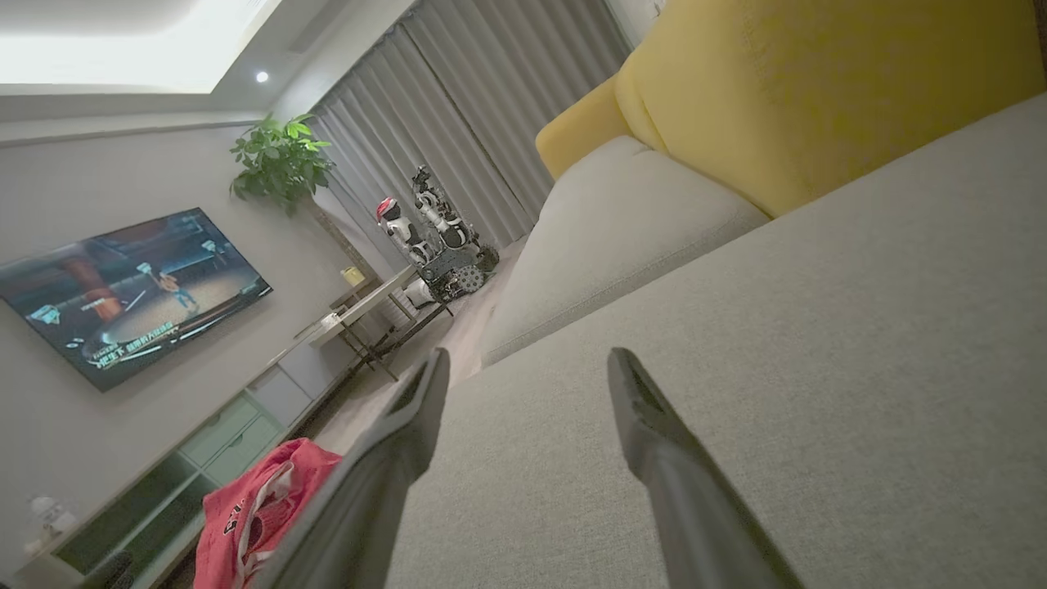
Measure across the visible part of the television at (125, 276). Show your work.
Actual size: about 73.9 cm
Opposite edges: (101, 235), (170, 352)
Size in pixels = sqrt((170 - 101)^2 + (352 - 235)^2) = 136 px
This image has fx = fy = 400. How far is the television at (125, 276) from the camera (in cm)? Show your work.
Depth = focal length * actual size / size in pixels = 400 * 73.9 / 136 = 217.4 cm
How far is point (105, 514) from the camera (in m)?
1.60
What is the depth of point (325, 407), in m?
2.88
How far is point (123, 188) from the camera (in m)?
2.34
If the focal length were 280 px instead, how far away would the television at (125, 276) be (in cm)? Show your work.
Depth = focal length * actual size / size in pixels = 280 * 73.9 / 136 = 152.1 cm
